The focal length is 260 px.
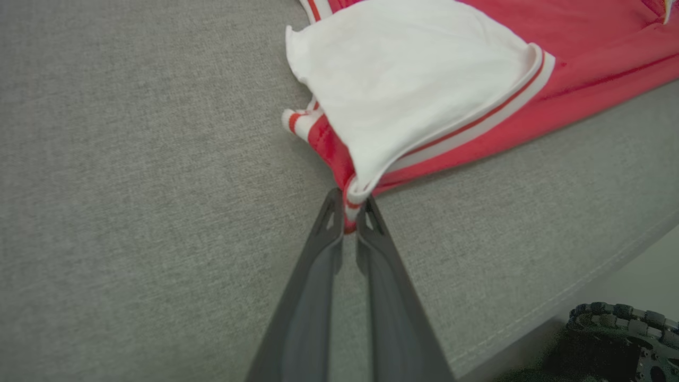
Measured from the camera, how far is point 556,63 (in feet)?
0.518

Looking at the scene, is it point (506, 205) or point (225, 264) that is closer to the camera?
point (225, 264)

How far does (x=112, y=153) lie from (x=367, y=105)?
12.0 cm

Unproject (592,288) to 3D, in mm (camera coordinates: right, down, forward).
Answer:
(150, 63, 145)

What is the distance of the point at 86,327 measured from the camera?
9.6 centimetres

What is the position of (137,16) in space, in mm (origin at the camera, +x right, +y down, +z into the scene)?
(-119, -98, 145)

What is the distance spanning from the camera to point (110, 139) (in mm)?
118

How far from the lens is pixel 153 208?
0.112 metres

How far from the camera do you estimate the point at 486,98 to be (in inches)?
4.85

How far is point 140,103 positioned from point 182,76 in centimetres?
2.5

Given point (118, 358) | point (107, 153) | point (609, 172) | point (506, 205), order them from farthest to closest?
point (609, 172) > point (506, 205) > point (107, 153) > point (118, 358)

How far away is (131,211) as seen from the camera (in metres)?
0.110

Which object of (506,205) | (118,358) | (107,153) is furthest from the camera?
(506,205)

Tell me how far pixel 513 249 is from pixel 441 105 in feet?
0.297

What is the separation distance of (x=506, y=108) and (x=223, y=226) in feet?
0.498

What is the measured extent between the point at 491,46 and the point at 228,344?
19.9cm

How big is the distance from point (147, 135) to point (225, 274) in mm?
76

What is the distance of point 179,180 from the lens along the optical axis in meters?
0.117

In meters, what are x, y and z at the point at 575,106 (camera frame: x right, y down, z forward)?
(0.155, -0.049, 0.163)

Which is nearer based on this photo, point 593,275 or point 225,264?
point 225,264

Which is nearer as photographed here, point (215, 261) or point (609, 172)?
point (215, 261)

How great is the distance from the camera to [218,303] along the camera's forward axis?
107 mm

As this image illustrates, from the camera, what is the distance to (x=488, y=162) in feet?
0.483
